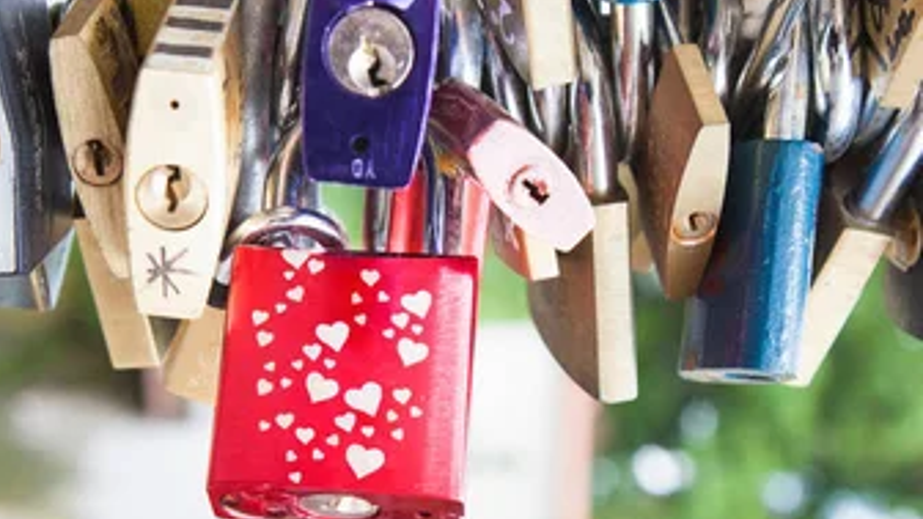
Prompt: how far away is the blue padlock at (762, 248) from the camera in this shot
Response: 41.7 centimetres

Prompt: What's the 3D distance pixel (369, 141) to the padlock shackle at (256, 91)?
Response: 3.3 centimetres

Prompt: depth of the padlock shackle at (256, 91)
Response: 41.5 centimetres

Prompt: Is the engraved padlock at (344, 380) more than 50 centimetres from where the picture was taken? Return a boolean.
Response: false

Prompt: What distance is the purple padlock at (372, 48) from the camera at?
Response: 39.1 centimetres

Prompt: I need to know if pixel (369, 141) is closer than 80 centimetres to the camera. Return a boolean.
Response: true

